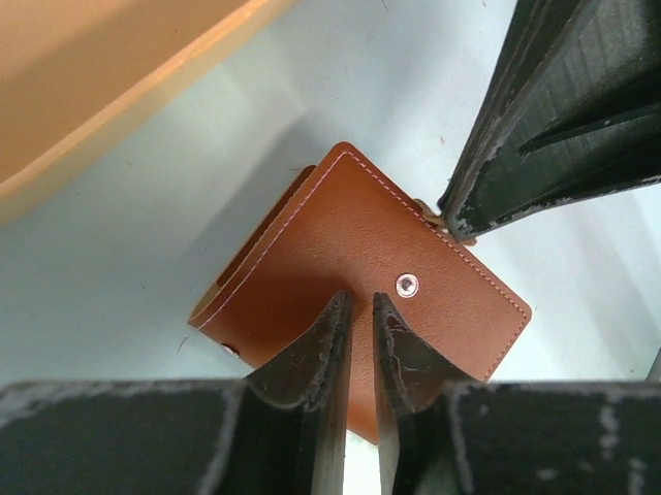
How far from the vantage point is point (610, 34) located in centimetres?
10.2

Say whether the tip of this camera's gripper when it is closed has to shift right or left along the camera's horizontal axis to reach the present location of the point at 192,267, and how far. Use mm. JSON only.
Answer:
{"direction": "left", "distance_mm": 56}

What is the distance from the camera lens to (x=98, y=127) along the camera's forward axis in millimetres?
102

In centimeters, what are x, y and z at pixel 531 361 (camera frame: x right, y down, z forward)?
(10.8, 6.1, 22.8)

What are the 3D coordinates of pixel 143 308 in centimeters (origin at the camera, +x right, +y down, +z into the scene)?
(-5.8, 1.9, 14.2)

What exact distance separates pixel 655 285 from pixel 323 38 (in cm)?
28.6

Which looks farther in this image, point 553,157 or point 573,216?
point 573,216

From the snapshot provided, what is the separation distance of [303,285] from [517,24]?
0.326 ft

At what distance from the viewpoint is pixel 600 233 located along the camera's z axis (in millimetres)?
267

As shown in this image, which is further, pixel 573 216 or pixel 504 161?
pixel 573 216

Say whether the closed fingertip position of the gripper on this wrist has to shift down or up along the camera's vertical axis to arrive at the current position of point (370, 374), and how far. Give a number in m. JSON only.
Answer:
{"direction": "down", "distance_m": 0.026}

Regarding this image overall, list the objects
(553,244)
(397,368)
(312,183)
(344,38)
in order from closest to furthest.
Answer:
(397,368), (312,183), (344,38), (553,244)

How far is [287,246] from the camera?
14.4cm

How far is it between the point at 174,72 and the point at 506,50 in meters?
0.089

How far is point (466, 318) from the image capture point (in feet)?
0.540

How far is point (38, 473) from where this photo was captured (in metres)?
0.032

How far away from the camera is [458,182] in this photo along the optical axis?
0.447 ft

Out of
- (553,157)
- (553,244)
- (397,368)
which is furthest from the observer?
(553,244)

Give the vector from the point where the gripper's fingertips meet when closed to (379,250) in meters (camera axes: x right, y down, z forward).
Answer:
(0.007, -0.017, 0.006)

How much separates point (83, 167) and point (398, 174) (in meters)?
0.118

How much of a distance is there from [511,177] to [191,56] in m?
0.094

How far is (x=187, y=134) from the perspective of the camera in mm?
152

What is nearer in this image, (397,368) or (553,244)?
(397,368)

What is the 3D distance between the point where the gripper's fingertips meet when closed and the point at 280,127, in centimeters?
7.2

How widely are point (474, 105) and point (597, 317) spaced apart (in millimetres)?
153

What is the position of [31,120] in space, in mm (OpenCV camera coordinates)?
(-84, -36, 131)

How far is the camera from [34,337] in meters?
0.129
